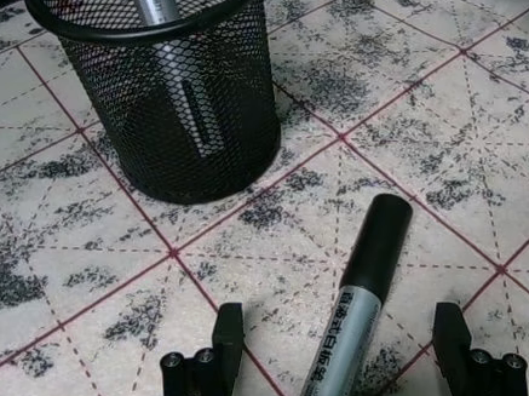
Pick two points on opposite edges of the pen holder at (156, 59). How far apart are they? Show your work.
Actual size ≈ 7.5 cm
Edges: (73, 65), (268, 55)
Size in pixels = √((268 − 73)² + (65 − 55)²) = 195 px
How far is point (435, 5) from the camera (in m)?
0.32
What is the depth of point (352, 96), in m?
0.27
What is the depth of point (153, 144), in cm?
19.4
